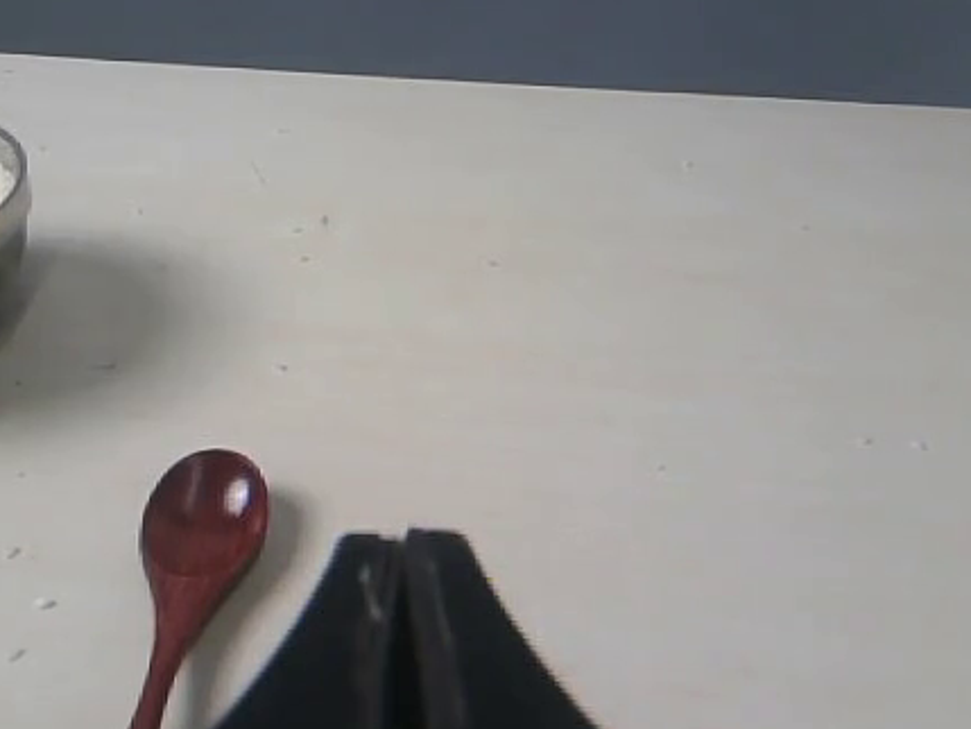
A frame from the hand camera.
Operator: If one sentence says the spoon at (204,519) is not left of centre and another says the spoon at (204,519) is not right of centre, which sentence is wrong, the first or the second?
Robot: The first.
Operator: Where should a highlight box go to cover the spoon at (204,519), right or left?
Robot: Left.
